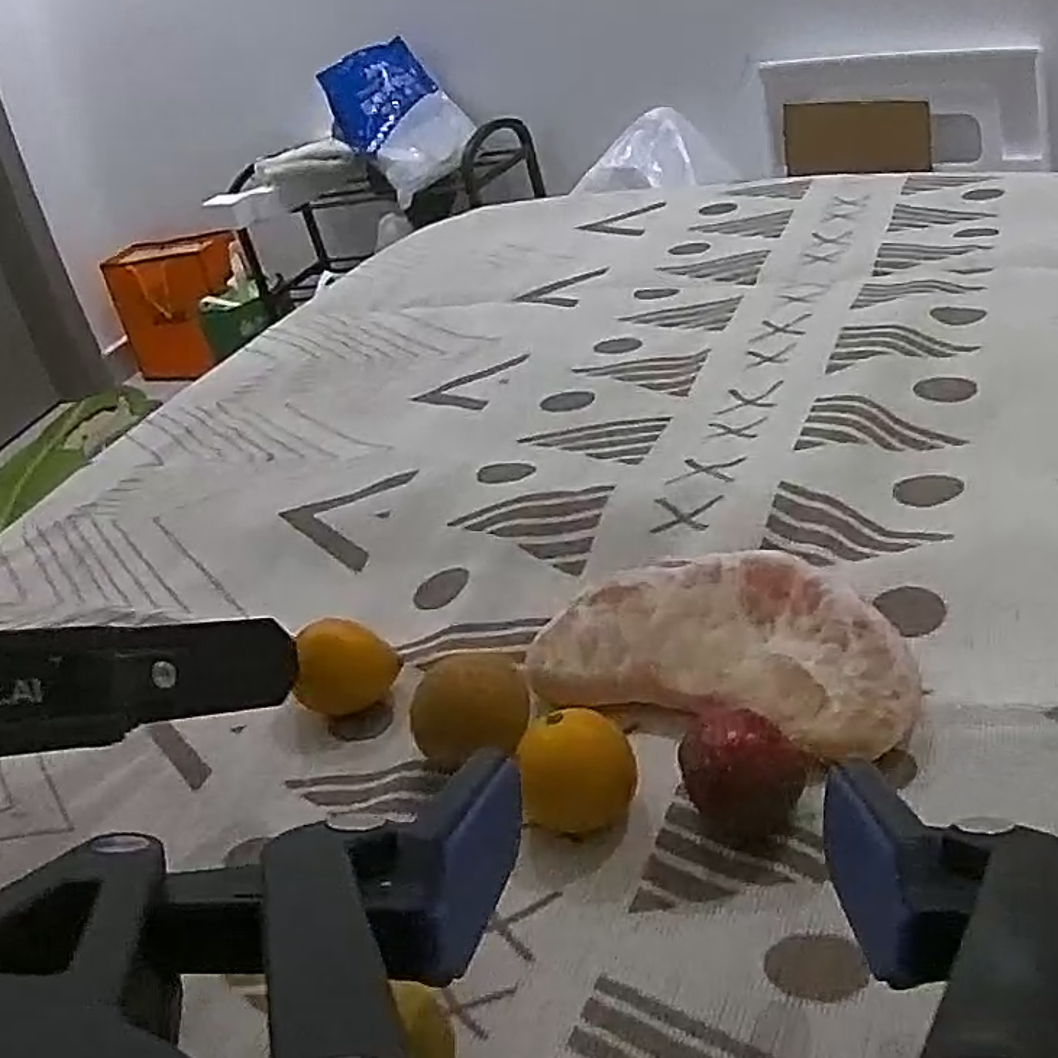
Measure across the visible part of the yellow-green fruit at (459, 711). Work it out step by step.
Real size ~ 2.6 cm
Edges: (410, 711), (529, 711)
Size in pixels = 529 - 410 = 119 px
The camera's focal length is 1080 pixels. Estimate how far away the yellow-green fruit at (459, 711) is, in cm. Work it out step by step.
Distance = focal length * real size / size in pixels = 1080 * 2.6 / 119 = 23.6 cm
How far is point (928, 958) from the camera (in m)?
0.09
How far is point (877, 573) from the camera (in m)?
0.26
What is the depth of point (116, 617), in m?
0.31
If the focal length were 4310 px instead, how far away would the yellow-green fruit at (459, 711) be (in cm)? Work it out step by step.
Distance = focal length * real size / size in pixels = 4310 * 2.6 / 119 = 94.2 cm
